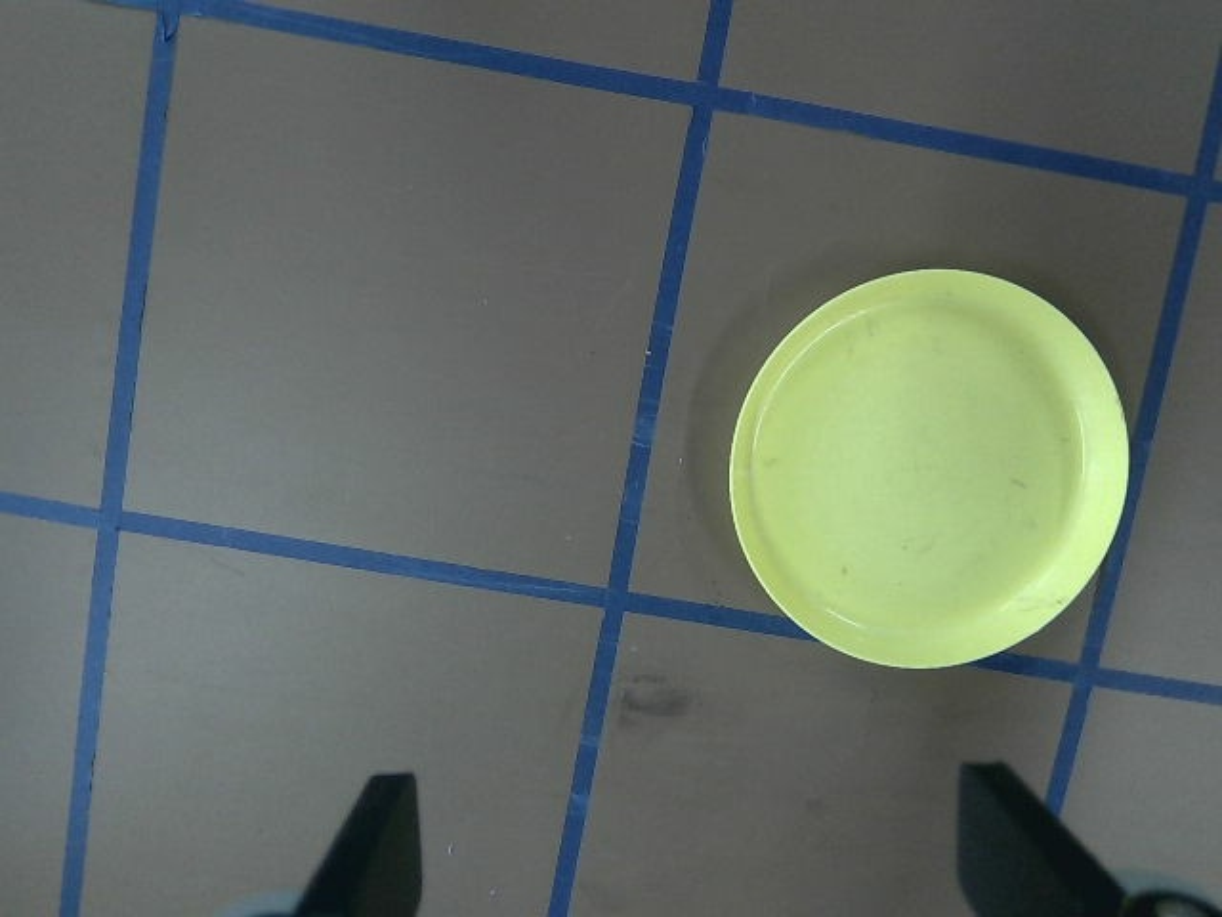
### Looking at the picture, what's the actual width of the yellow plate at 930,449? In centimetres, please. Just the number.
18.2

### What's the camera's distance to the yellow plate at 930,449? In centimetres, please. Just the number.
41.3

